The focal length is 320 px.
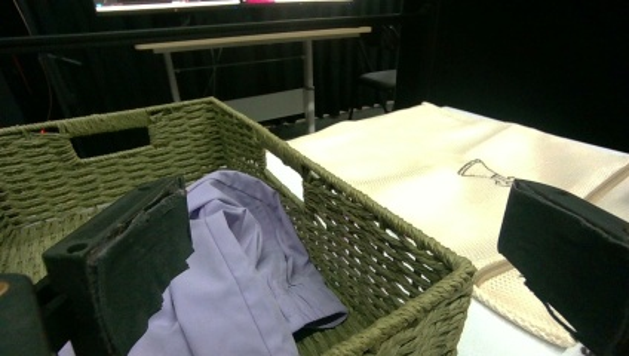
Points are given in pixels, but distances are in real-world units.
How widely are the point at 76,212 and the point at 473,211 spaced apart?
47.2 centimetres

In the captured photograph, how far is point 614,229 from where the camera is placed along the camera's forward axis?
6.6 centimetres

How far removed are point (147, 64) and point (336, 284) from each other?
1.975m

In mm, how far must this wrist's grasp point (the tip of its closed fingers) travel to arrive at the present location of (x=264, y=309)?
113

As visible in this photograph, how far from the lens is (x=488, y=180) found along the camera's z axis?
0.430 m

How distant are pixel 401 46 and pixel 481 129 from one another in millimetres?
1105

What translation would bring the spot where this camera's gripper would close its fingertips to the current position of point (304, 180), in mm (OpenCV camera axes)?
(-17, -6, 142)

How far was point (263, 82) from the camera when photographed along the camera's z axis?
216.2cm

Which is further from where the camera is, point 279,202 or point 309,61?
point 309,61

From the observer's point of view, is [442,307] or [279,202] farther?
[279,202]

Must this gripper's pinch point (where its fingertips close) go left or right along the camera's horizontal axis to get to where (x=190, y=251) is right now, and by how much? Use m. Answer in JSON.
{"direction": "left", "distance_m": 0.045}

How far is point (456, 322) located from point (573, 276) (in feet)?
0.316

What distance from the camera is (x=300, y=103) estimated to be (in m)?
2.019

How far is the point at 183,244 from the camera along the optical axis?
0.285 feet

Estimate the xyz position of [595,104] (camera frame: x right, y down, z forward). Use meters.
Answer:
(0.747, -0.196, 0.849)

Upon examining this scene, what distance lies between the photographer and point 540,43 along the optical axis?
0.976 metres

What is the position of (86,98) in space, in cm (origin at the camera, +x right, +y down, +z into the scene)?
(-128.6, -45.0, 180.2)

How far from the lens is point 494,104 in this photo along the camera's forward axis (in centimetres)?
118.0

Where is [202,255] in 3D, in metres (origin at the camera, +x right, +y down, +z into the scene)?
(-0.073, 0.050, 0.208)

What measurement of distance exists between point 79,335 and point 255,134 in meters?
0.276

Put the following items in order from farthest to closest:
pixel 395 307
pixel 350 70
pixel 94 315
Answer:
pixel 350 70 > pixel 395 307 > pixel 94 315

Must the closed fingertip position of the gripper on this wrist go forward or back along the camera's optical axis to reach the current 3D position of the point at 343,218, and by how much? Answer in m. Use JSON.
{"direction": "forward", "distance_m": 0.109}

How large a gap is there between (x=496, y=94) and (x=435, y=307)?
1254 mm

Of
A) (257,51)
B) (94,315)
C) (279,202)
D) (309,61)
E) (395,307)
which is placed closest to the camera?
(94,315)

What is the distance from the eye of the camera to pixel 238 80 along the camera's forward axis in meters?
2.067

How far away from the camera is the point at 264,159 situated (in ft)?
1.083

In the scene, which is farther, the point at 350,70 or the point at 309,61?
the point at 350,70
